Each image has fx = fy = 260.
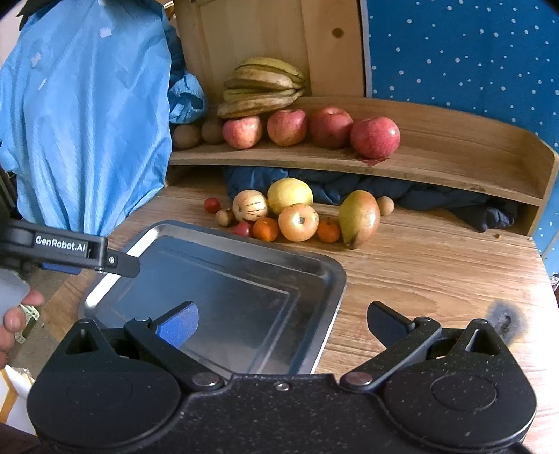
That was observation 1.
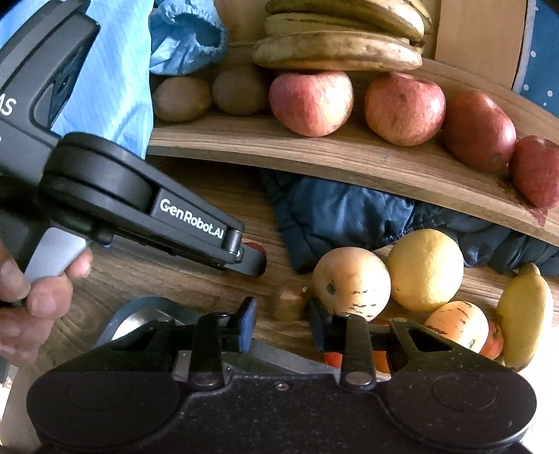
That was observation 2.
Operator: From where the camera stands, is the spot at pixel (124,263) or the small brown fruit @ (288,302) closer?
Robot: small brown fruit @ (288,302)
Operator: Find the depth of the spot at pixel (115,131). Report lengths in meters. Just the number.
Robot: 0.173
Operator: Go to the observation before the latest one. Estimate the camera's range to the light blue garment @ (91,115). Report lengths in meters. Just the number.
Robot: 0.296
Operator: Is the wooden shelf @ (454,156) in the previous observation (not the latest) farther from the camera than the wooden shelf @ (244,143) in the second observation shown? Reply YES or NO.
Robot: YES
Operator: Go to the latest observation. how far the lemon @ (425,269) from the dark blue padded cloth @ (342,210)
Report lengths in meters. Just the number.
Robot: 0.073
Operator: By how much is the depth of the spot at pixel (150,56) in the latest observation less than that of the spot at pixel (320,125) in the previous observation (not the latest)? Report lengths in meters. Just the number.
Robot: 0.179
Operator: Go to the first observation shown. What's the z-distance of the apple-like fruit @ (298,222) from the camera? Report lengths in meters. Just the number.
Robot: 0.310
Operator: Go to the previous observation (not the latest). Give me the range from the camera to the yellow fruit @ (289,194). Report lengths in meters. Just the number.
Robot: 0.335
